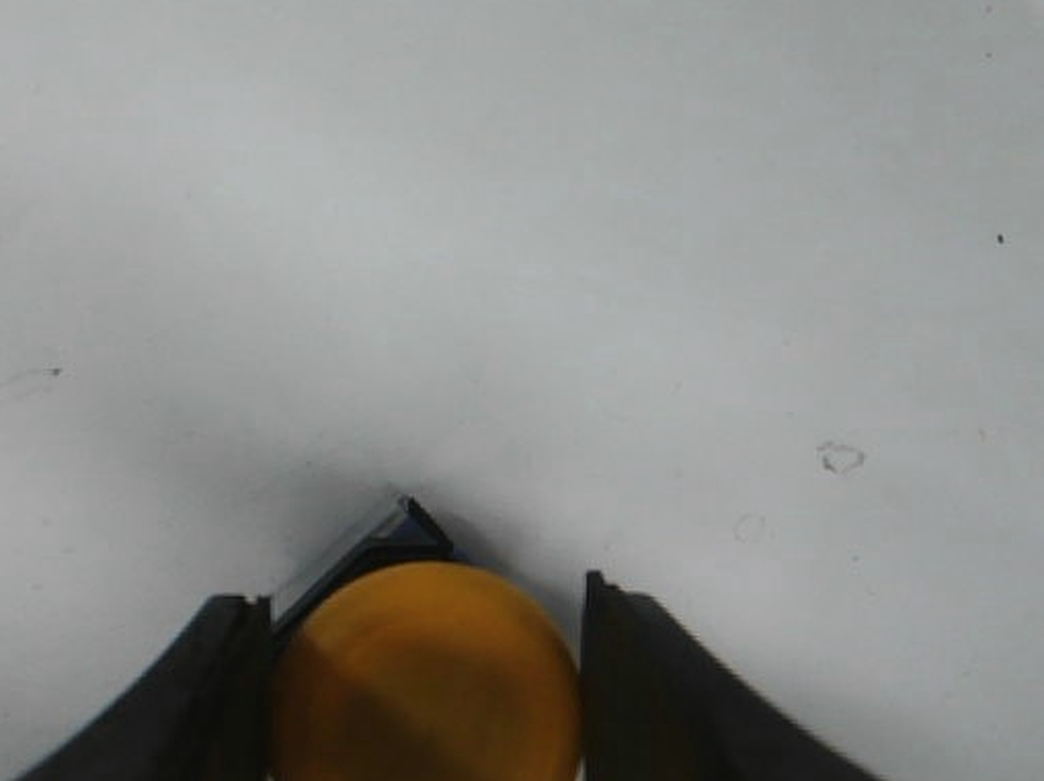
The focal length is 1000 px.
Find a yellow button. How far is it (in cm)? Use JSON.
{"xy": [427, 693], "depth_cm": 11.6}
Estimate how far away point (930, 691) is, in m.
0.202
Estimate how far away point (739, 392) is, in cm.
20.0
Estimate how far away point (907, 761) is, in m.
0.201
